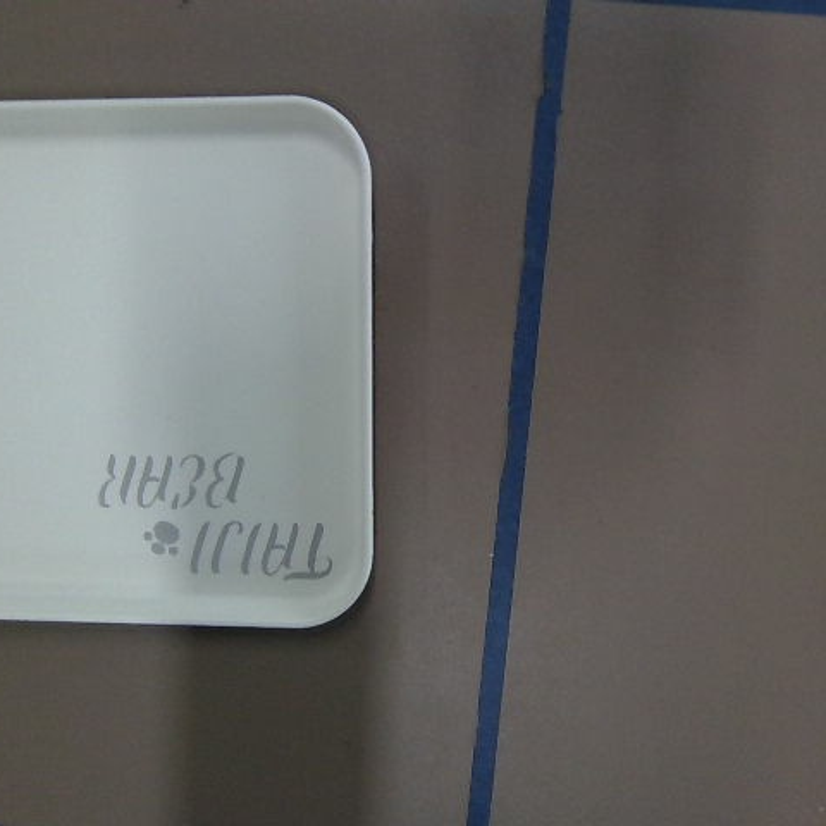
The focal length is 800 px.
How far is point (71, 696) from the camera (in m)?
0.365
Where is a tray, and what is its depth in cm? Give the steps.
Position in the image: (131, 279)
Endpoints: (133, 100), (133, 622)
Size in pixels = 622 - 100 = 522 px
Actual size ≈ 22.8 cm
Distance from the camera = focal length × actual size / size in pixels = 800 × 22.8 / 522 = 34.9 cm
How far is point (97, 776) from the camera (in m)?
0.367
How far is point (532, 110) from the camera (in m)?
0.337
